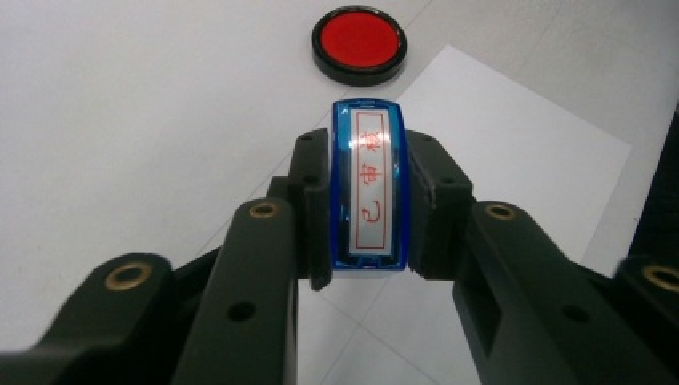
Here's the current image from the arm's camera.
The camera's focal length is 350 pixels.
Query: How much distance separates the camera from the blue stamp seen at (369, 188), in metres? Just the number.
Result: 0.088
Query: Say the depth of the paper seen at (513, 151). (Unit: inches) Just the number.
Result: 9.0
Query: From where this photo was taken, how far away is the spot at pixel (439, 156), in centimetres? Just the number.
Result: 9.7
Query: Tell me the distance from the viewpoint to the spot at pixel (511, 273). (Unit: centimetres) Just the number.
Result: 6.1
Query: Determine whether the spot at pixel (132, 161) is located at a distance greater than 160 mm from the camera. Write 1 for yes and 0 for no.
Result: 1
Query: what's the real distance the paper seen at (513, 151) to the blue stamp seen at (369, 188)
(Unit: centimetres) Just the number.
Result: 18.0
